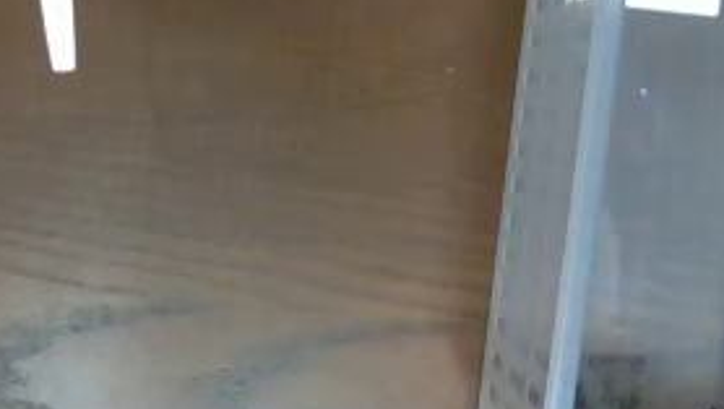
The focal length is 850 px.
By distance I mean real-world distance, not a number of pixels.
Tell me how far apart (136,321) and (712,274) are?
0.23 m

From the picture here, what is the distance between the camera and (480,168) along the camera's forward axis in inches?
13.28

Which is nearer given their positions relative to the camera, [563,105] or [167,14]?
[563,105]

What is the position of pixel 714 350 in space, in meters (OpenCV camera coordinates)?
(0.144, 0.060, 0.367)

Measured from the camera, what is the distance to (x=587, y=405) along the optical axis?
35.8cm

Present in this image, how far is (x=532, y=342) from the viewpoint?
29.3 centimetres

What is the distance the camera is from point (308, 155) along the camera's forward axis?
0.32 metres

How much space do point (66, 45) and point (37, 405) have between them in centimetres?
13.5

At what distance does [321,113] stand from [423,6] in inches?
2.23

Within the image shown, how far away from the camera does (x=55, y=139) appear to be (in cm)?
30.1

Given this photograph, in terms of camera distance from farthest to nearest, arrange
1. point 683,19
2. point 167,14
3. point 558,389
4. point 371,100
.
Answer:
point 683,19
point 371,100
point 167,14
point 558,389

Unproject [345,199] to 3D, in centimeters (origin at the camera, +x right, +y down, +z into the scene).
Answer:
(-0.7, -0.2, 32.7)

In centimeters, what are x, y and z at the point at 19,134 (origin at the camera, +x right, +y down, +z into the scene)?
(-12.5, -2.6, 29.8)

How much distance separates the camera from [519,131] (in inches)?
12.94

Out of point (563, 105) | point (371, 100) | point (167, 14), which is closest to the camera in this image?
point (563, 105)

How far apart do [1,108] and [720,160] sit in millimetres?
283

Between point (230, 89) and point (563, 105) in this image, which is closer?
point (563, 105)

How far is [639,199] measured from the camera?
351 millimetres

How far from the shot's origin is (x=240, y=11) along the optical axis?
1.017 feet

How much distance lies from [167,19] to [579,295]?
172 millimetres

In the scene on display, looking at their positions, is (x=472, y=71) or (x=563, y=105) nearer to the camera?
(x=563, y=105)

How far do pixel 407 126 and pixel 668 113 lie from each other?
4.20 inches

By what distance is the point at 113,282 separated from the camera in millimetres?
312
